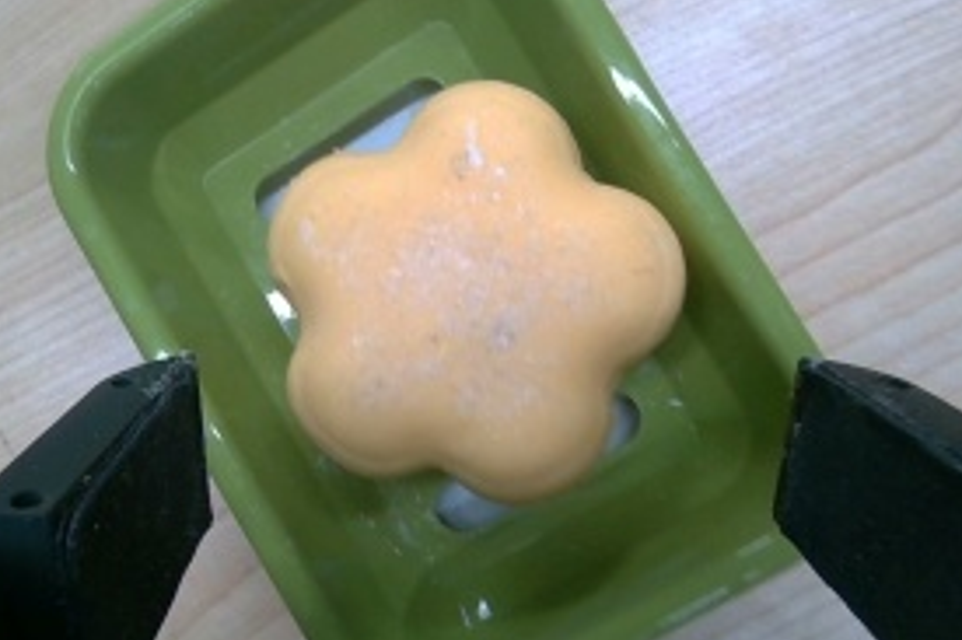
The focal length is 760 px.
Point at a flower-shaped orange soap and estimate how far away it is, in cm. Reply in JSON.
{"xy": [481, 274], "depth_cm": 11.6}
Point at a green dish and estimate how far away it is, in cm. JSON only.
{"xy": [456, 624], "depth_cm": 13.8}
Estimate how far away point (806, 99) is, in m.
0.145
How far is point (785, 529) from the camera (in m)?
0.105
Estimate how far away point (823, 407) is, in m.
0.088
